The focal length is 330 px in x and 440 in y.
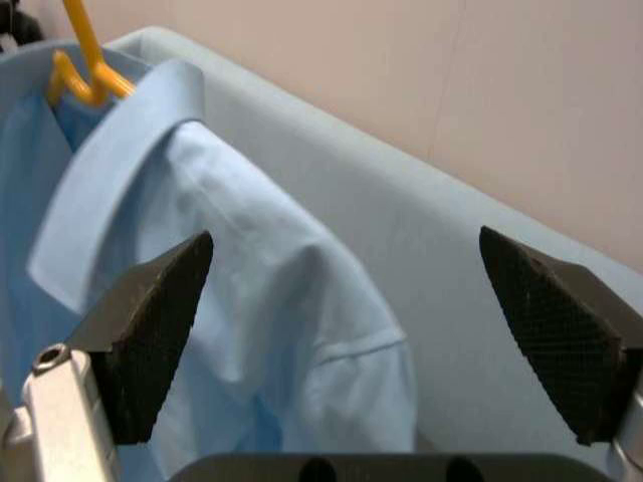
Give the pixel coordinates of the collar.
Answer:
(122,191)

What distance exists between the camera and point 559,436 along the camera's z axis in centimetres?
50.4

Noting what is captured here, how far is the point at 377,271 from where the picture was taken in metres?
0.70

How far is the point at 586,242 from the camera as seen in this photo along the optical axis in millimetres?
541
